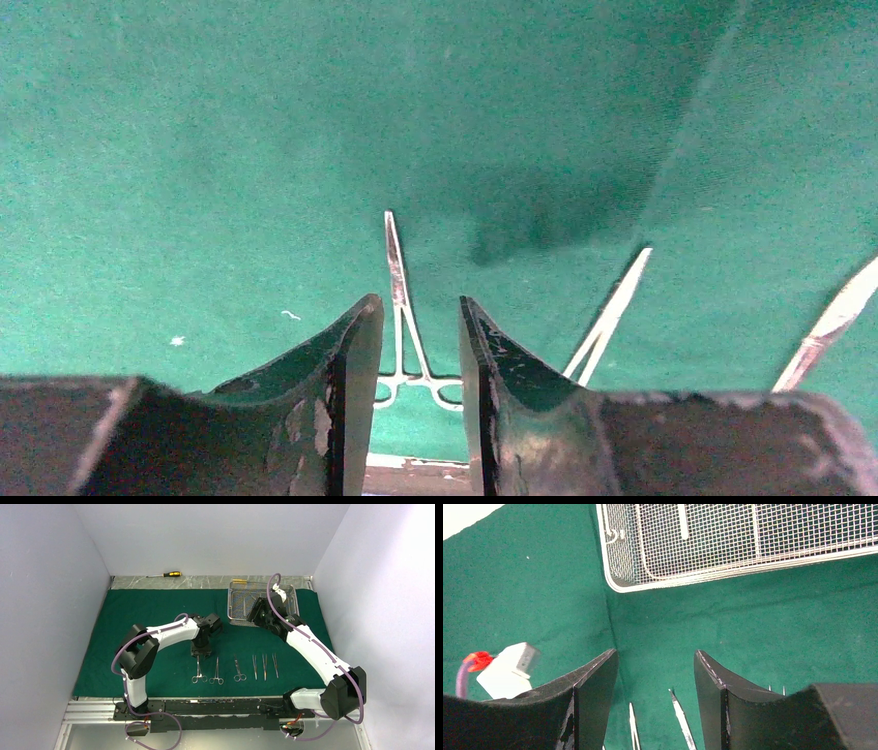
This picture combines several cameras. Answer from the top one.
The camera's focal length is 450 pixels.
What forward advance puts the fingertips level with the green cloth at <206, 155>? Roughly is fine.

3 cm

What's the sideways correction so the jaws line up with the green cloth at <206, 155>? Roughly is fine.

left by 7 cm

